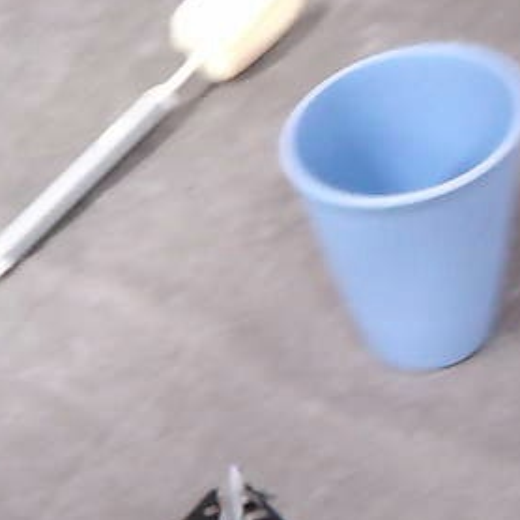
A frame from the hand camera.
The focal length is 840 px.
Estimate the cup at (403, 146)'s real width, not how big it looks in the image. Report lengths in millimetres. It measures about 80 millimetres.
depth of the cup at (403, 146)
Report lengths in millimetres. 338 millimetres from the camera.
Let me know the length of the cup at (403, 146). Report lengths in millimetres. I'd guess 118 millimetres.
